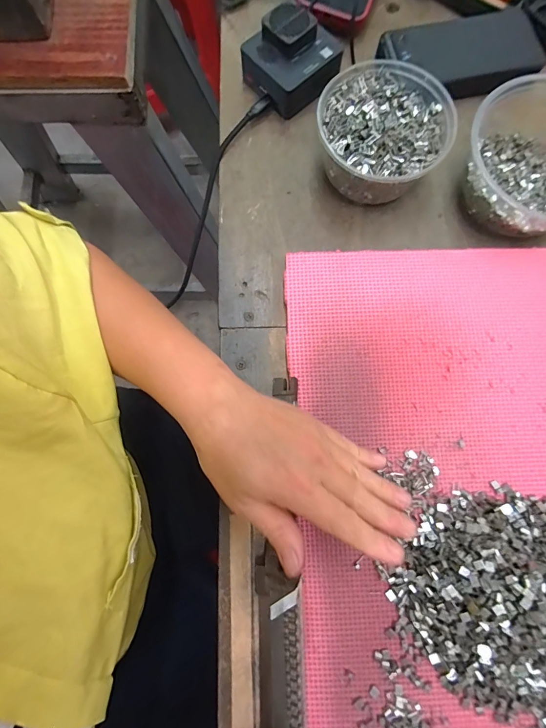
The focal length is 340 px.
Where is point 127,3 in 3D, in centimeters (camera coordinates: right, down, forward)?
(-17.8, -44.0, 42.0)

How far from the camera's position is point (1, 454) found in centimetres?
18.0

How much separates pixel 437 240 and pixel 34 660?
16.88 inches

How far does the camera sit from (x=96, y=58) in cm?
40.8

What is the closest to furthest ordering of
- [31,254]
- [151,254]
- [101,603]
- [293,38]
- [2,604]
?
1. [2,604]
2. [101,603]
3. [31,254]
4. [293,38]
5. [151,254]

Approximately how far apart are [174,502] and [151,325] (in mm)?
394

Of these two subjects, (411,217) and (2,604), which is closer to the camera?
(2,604)

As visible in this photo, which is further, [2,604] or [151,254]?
[151,254]

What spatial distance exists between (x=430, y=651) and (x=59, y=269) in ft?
1.283

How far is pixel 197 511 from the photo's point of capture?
560 millimetres

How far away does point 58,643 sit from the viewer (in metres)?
0.194

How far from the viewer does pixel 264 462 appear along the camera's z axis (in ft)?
0.686

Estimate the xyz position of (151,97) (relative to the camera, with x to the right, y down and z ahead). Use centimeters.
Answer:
(-36.5, -79.9, 103.4)

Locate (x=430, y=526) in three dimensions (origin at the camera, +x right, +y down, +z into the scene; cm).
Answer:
(12.1, 12.5, 26.4)

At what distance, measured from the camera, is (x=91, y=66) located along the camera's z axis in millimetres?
407

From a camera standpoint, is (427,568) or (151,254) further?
(151,254)

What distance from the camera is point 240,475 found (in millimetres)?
212

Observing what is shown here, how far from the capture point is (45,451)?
193 mm

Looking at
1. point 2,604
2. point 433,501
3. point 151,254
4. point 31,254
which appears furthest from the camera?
point 151,254

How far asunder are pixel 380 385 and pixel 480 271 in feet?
0.453

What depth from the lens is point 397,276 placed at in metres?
0.307

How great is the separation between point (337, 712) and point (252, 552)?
4.73 inches

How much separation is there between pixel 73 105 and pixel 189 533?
623 millimetres
